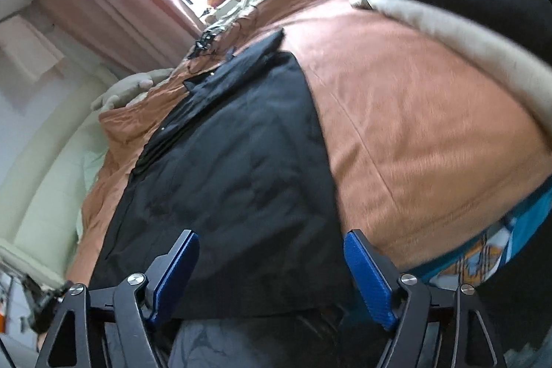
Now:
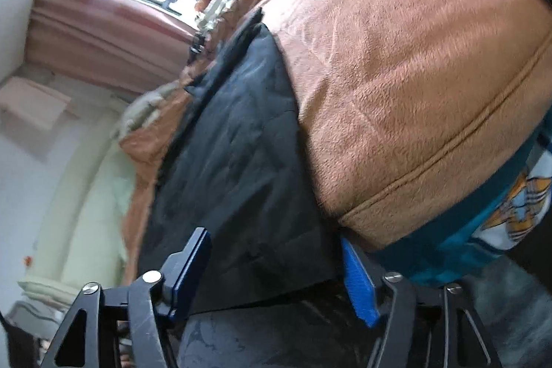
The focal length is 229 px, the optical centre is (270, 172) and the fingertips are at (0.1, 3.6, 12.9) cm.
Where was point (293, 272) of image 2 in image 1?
[315, 294]
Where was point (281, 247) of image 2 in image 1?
[308, 274]
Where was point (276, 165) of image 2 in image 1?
[309, 208]
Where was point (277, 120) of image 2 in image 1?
[311, 167]
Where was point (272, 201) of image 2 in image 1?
[303, 237]
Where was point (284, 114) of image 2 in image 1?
[320, 164]
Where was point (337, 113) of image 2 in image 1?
[365, 179]
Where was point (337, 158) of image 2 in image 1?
[362, 215]
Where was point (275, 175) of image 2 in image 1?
[309, 217]
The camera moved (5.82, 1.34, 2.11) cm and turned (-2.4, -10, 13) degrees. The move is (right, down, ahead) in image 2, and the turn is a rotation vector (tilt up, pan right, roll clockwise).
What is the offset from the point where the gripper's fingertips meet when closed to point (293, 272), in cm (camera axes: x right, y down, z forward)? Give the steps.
In image 1: (315, 294)
Lens distortion: too large to triangulate
Estimated depth ≈ 11.0 cm
Right of the camera ≈ 1.2 cm
Down from the camera ≈ 5.2 cm
Offset = (right, down, depth) - fingertips = (1.2, 5.2, 11.0) - (0.1, 3.6, 12.9) = (1.1, 1.6, -1.9) cm
Between the fingers? yes
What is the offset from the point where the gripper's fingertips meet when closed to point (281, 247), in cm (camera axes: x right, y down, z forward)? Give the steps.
In image 1: (308, 274)
Lens distortion: small
With the camera's turn undone = (308, 274) rotated by (2.4, 10, -13) degrees = (372, 252)
Shift in x = 372 - 281 = 91 px
Pixels from centre = 372 - 270 = 102 px
Depth = (focal length * move right - pixels from centre * move ahead) / shift = (229 * 5.82 - 102 * 2.11) / 91 = (1332.78 - 215.22) / 91 = 1117.56 / 91 = 12.3 cm
Right of the camera ≈ 0.6 cm
Down from the camera ≈ 4.2 cm
Offset = (right, down, depth) - fingertips = (0.6, 4.2, 12.3) - (0.1, 3.6, 12.9) = (0.5, 0.6, -0.6) cm
Between the fingers? yes
